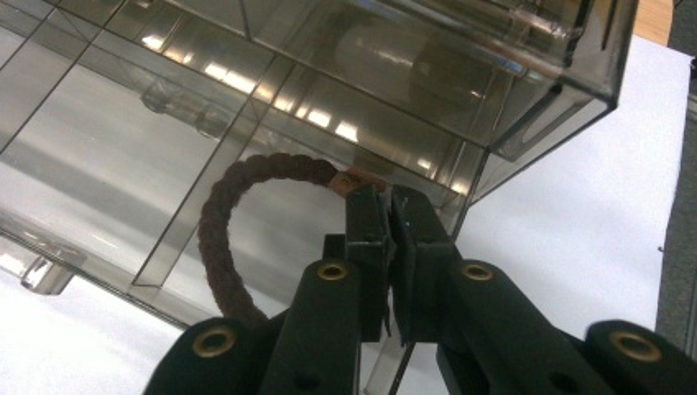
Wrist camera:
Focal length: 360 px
how far away is the open drawer at pixel (106,165) from the camera in this shot
[m]

0.156

Let me check the distance from point (240,84) to the open drawer at pixel (106,165). [m]

0.070

What's the distance from my viewpoint to point (579,188)? [m]

0.177

Estimate the distance that separates point (142,30) and point (270,278). [m]

0.140

Give me the depth of point (168,183). [m]

0.156

If you measured straight from point (438,297) to point (168,183) with a ruler, what would you get? [m]

0.129

What's the distance between point (579,188) and point (63,267)? [m]

0.211

What distance is point (240,84) from the camera at? [m]

0.173

